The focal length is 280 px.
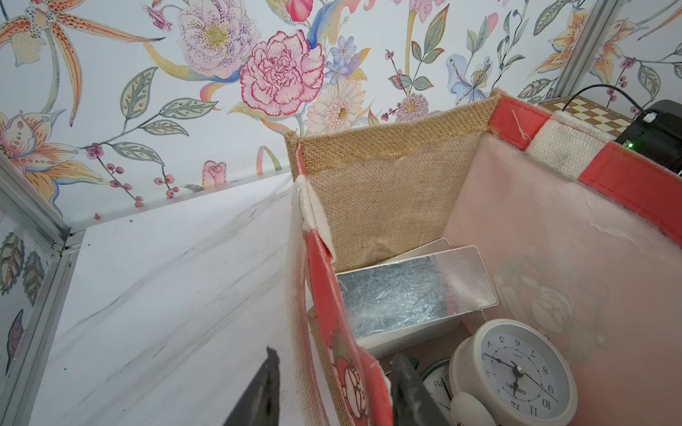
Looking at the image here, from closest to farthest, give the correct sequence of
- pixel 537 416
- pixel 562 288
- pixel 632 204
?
pixel 632 204 < pixel 537 416 < pixel 562 288

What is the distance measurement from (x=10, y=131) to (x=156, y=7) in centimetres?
26.2

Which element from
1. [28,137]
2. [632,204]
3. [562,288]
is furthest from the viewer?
[28,137]

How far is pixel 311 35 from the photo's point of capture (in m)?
0.47

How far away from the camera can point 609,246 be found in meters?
0.19

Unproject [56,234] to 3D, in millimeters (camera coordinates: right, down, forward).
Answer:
(-472, 34, 463)

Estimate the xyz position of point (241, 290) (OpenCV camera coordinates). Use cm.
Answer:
(-13.5, 9.9, 38.3)

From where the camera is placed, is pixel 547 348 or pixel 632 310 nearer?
pixel 632 310

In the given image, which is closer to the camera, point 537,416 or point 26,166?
point 537,416

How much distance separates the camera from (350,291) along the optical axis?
270mm

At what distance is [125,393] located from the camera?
0.30 metres

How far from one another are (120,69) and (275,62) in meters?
0.22

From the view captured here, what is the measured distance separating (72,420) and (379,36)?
25.67 inches

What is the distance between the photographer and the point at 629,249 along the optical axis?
181 millimetres

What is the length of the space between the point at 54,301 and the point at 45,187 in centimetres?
17.9

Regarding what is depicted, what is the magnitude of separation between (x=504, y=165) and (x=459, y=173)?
37mm

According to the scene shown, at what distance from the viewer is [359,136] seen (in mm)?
193

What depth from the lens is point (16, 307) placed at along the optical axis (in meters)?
0.40

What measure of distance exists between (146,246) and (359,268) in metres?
0.35

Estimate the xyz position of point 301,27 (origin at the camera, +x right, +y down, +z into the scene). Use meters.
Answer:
(-0.064, -0.282, 0.460)

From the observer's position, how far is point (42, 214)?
44.6 centimetres

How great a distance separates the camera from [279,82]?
19.39 inches

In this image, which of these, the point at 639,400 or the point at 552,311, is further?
the point at 552,311
